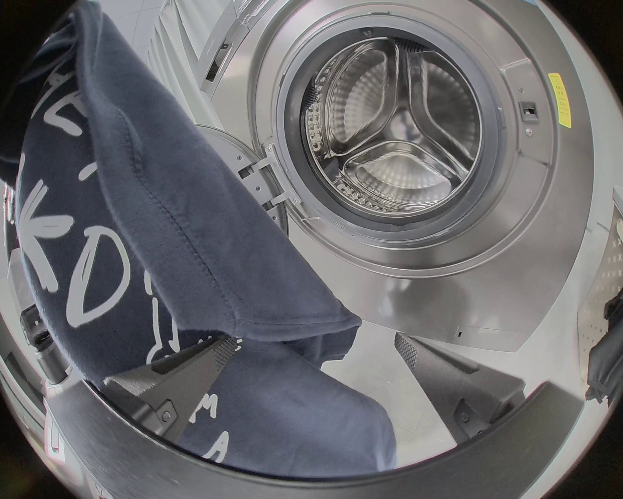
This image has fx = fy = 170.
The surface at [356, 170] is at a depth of 531 mm.
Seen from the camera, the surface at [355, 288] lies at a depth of 407 mm.
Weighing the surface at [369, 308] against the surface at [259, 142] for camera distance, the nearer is the surface at [259, 142].
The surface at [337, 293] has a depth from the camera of 476 mm.
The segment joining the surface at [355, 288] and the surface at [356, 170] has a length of 390 mm.
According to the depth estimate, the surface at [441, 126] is 293 mm from the camera.
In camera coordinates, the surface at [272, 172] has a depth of 324 mm.
